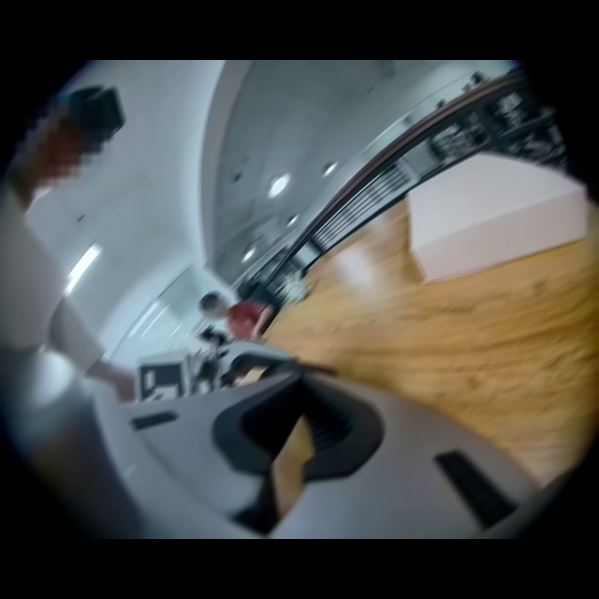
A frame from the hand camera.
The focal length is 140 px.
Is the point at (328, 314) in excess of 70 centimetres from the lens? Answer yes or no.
no
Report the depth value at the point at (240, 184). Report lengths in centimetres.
234.9 centimetres
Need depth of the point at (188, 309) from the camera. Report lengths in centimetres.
251.8 centimetres
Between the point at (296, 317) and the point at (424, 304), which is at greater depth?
the point at (296, 317)
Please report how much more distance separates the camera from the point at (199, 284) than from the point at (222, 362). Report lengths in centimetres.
234.2 centimetres
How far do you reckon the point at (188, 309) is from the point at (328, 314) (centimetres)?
329.9 centimetres
